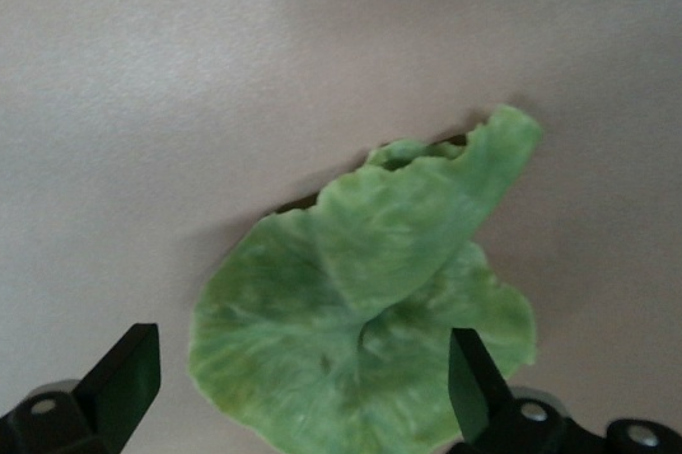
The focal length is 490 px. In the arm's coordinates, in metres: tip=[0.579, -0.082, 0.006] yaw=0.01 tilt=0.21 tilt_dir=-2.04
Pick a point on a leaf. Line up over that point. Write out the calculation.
Leaf: pixel (370, 327)
Where the gripper would land: (308, 339)
Error right in the picture ~ 0.022 m
Error up in the picture ~ 0.005 m
Picture right, in the arm's axes = (cos(yaw), sin(yaw)) = (cos(0.01), sin(0.01)) = (1.000, 0.010)
Picture up, in the arm's axes = (-sin(yaw), cos(yaw)) = (-0.010, 1.000)
Move = error right * picture right + error up * picture up = 0.022 * (1.000, 0.010) + 0.005 * (-0.010, 1.000) = (0.022, 0.005) m
New position = tip + move = (0.579, -0.082) + (0.022, 0.005) = (0.601, -0.077) m
Length of the move = sqrt(0.022**2 + 0.005**2) = 0.023 m
Lined up before moving (within 0.02 m)? 0.023 >= 0.02, so no
